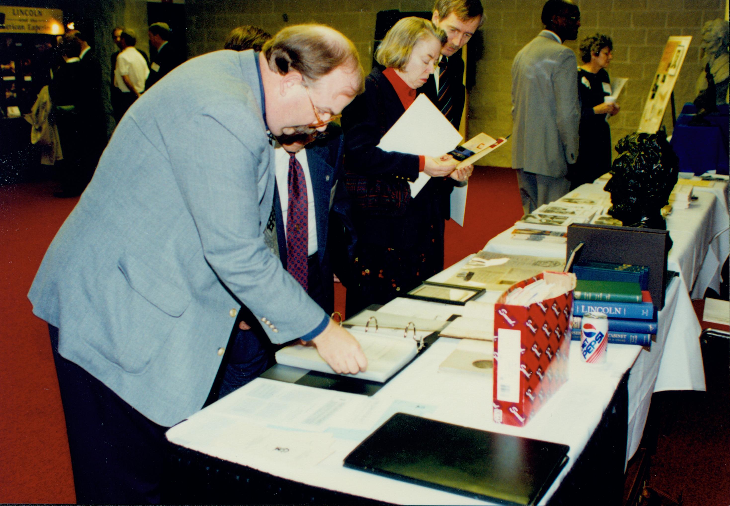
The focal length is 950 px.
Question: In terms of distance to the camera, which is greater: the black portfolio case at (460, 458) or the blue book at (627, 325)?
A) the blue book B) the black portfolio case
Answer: A)

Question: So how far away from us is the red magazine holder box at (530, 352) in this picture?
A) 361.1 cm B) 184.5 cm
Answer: B)

